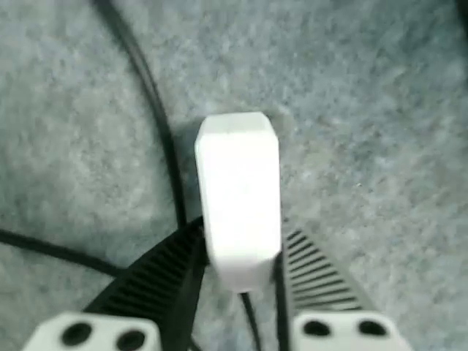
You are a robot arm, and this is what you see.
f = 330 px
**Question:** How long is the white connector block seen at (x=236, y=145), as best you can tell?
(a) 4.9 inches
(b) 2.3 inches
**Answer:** (b)

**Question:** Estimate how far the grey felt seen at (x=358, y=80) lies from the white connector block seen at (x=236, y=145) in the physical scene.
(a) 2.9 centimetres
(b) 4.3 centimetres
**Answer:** (b)

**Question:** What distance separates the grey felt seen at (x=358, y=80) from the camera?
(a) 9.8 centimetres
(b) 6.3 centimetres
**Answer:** (a)

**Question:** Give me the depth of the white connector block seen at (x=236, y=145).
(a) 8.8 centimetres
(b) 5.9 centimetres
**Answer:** (a)

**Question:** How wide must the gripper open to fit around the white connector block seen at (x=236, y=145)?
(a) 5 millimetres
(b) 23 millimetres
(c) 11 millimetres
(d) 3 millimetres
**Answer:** (b)

